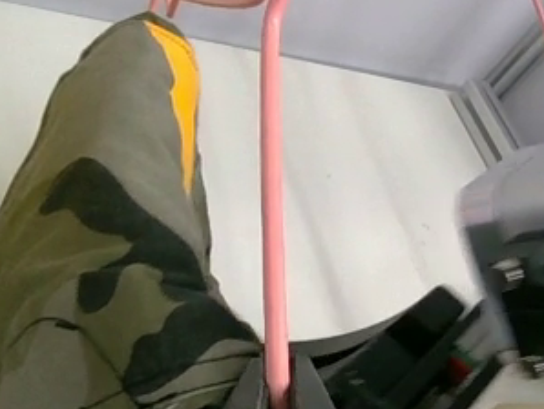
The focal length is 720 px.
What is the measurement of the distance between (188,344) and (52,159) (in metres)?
0.11

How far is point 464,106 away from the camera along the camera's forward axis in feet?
3.08

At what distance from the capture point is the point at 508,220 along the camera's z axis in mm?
143

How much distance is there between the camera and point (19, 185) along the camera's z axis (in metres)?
0.28

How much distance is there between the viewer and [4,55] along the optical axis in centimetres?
62.7

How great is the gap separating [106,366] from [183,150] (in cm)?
13.2

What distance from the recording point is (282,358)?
132mm

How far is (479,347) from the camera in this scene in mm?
175

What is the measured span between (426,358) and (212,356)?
0.06 metres

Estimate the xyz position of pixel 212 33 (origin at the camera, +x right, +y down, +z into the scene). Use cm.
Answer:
(-6.3, -18.0, 78.8)

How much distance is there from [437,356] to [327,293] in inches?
17.70

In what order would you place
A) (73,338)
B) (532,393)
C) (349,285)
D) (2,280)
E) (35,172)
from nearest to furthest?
(532,393), (73,338), (2,280), (35,172), (349,285)

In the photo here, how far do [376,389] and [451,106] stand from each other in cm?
82.0

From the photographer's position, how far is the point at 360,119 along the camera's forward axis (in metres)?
0.82

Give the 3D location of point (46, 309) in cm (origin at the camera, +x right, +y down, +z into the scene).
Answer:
(-7.2, 3.4, 22.8)

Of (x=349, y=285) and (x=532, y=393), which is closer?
(x=532, y=393)

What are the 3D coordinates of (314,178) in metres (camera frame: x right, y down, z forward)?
(0.043, -0.025, 0.716)

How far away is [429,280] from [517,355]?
0.56 metres

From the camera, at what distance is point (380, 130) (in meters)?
0.83

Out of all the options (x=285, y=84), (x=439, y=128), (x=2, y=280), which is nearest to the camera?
(x=2, y=280)

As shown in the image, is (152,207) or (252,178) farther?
(252,178)

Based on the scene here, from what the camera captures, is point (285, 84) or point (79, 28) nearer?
point (79, 28)

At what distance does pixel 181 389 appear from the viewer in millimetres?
197
